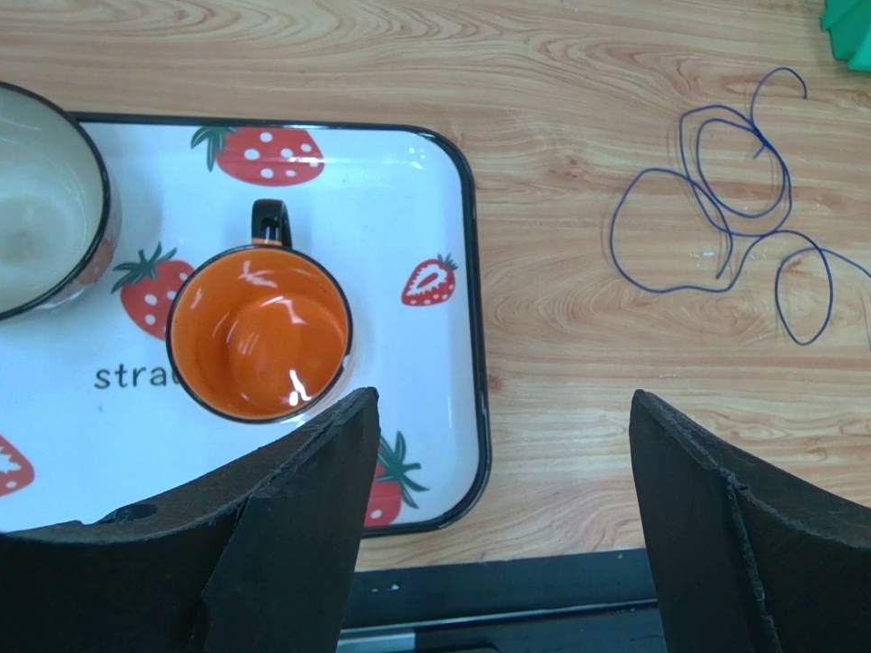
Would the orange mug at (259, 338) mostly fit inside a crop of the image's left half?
yes
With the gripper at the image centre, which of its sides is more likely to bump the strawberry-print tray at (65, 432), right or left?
left
